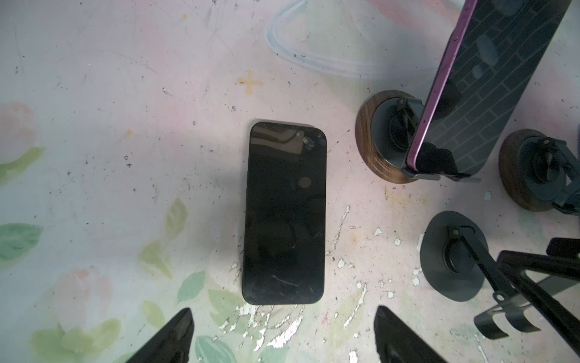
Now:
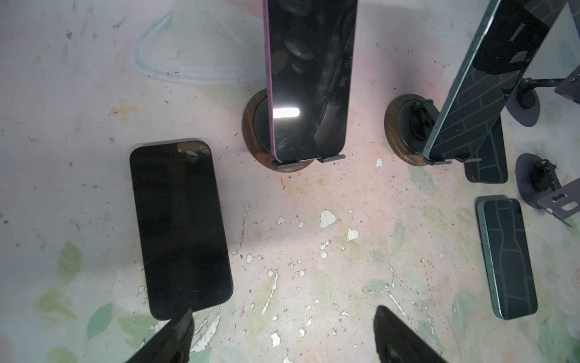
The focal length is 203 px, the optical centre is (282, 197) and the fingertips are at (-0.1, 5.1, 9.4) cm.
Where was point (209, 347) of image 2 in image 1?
[287, 346]
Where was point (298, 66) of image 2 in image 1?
[478, 70]
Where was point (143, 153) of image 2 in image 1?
[264, 128]
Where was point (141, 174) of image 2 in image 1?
[260, 148]
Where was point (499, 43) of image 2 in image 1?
out of view
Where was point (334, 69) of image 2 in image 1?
[509, 82]
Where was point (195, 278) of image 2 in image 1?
[290, 269]
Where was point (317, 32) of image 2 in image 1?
[512, 37]
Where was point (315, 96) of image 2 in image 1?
[478, 107]
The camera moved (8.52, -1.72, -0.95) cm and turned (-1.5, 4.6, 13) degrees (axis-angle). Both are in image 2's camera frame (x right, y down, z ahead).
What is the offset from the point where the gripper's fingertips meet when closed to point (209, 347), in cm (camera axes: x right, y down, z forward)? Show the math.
Same point in image 1: (287, 346)
Lens distortion: small
Without the rotation = (287, 346) rotated by (1.5, -4.6, -13) degrees = (303, 334)
Parallax in x = 303 − 209 = 94 px
Pixels from centre = 303 − 282 = 21 px
Depth = (focal length × move right − pixels from centre × move ahead) ÷ parallax = (203 × 8.52 − 21 × (-0.95)) ÷ 94 = (1729.56 − (-19.95)) ÷ 94 = 1749.51 ÷ 94 = 18.6 cm
Right of the camera ≈ -6.6 cm
Down from the camera ≈ 12.7 cm
From the fingertips = (right, down, depth) − fingertips = (-6.6, 12.7, 18.6) − (-0.1, 5.1, 9.4) = (-6.5, 7.6, 9.2) cm
Between the fingers? no
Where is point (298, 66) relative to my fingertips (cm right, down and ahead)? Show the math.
Same point in image 1: (478, 70)
Lens distortion: small
Without the rotation = (478, 70) rotated by (1.5, -4.6, -13) degrees = (420, 34)
Parallax in x = 420 − 298 = 122 px
Pixels from centre = 420 − 282 = 138 px
Depth = (focal length × move right − pixels from centre × move ahead) ÷ parallax = (203 × 8.52 − 138 × (-0.95)) ÷ 122 = (1729.56 − (-131.1)) ÷ 122 = 1860.66 ÷ 122 = 15.3 cm
Right of the camera ≈ 1.2 cm
Down from the camera ≈ -9.3 cm
From the fingertips = (right, down, depth) − fingertips = (1.2, -9.3, 15.3) − (-0.1, 5.1, 9.4) = (1.3, -14.4, 5.9) cm
Between the fingers? no
